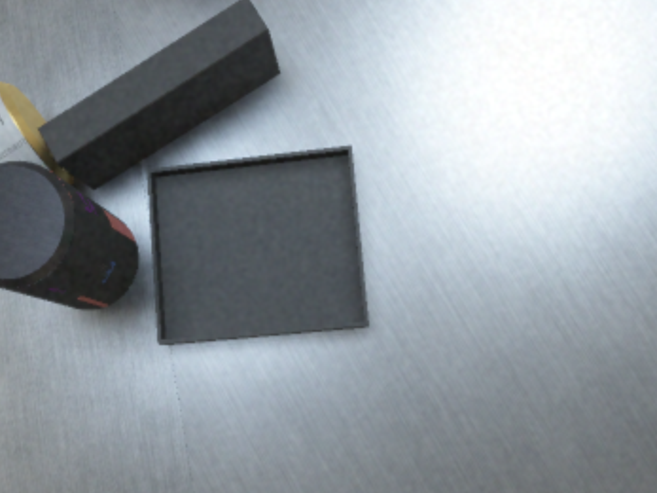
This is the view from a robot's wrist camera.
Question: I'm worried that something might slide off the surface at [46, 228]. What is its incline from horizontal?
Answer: 0 deg

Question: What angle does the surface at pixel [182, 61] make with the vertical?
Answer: 90 deg

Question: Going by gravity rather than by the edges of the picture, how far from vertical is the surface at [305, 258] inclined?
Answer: 90 deg

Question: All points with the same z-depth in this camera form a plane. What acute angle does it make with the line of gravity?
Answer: 79 deg

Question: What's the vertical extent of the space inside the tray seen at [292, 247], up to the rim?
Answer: 1.2 cm

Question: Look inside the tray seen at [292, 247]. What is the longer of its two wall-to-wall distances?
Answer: 12.6 cm

